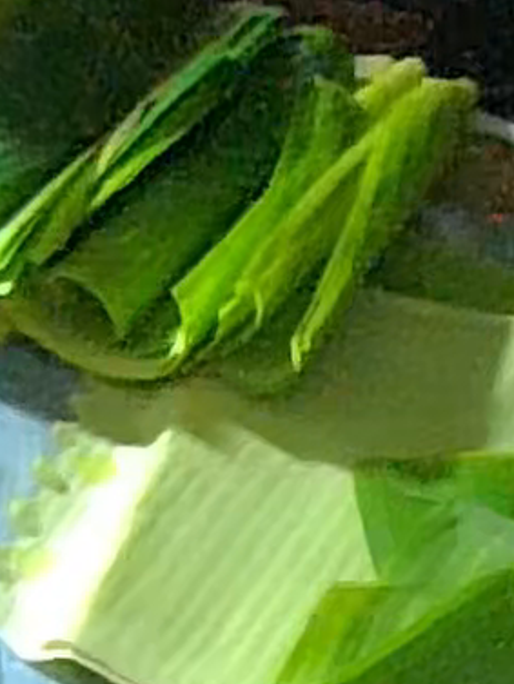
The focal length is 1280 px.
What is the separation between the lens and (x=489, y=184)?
0.74 meters

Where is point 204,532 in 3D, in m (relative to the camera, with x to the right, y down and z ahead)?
(-0.024, 0.085, 0.569)

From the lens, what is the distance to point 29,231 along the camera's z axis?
24.52 inches

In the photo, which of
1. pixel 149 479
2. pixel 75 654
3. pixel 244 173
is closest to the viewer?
pixel 75 654

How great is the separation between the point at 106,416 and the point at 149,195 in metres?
0.11

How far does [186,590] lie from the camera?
21.56 inches

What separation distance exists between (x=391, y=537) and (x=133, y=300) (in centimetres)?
16.8

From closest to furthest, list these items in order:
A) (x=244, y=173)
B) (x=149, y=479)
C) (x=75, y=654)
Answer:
(x=75, y=654)
(x=149, y=479)
(x=244, y=173)

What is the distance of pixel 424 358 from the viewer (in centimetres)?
66.3

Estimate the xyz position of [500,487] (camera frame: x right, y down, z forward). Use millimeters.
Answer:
(115, 69, 603)

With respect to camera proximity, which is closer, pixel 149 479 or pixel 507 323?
pixel 149 479

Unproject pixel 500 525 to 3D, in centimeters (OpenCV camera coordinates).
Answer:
(11.1, 8.3, 57.7)

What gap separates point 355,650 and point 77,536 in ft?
0.46

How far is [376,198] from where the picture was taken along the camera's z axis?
2.235ft

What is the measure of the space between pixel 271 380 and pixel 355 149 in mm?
142

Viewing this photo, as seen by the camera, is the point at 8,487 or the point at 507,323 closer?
the point at 8,487

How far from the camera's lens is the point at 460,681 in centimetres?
51.0

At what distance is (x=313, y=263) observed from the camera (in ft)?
2.03

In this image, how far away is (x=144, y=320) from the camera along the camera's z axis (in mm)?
621

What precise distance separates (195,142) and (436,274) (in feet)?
0.48

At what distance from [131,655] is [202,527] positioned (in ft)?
0.25

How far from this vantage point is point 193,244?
25.33 inches
